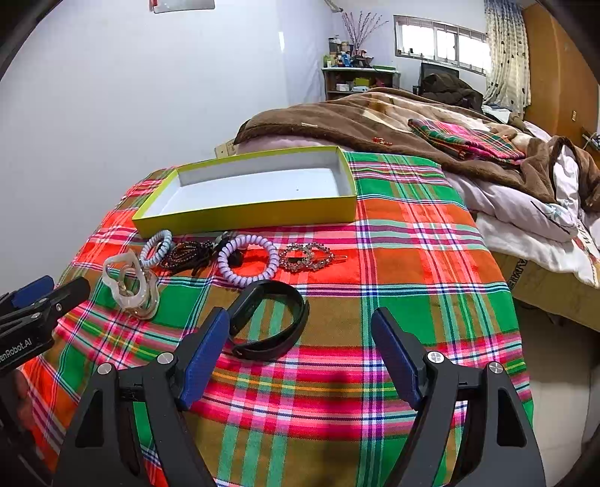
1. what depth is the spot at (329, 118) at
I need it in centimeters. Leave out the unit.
53.8
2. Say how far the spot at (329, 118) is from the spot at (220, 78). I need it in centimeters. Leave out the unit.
90.1
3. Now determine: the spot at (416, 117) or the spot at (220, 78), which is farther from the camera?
spot at (220, 78)
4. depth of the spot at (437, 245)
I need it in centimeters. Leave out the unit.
20.3
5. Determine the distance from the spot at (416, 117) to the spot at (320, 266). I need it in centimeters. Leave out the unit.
88.6
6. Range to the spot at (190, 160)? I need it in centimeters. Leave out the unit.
103.3
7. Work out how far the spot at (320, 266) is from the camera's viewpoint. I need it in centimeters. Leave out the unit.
19.9
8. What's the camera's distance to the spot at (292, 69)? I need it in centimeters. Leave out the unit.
142.3
